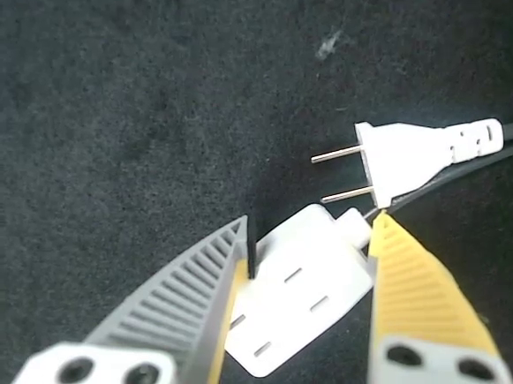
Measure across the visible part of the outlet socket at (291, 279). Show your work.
Physical size ≈ 3.3 cm
Endpoints: (260, 240), (329, 327)
Apparent size = √((329 − 260)² + (327 − 240)²) = 111 px
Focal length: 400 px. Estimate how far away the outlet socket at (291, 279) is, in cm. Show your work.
Depth = focal length × physical size ÷ apparent size = 400 × 3.3 ÷ 111 = 11.9 cm
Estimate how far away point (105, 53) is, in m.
0.120
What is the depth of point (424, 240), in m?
0.131
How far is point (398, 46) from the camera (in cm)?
11.5
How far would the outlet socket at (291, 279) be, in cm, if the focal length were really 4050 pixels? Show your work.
Depth = focal length × physical size ÷ apparent size = 4050 × 3.3 ÷ 111 = 120.4 cm
